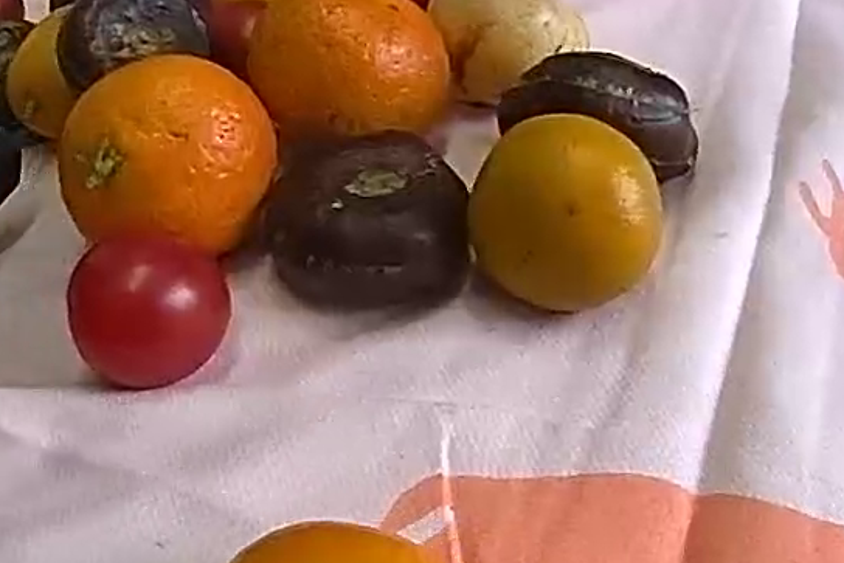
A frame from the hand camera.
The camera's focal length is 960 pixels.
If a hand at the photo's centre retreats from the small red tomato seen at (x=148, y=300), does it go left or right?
right

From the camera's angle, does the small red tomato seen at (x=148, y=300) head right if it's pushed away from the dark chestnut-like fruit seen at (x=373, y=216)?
no

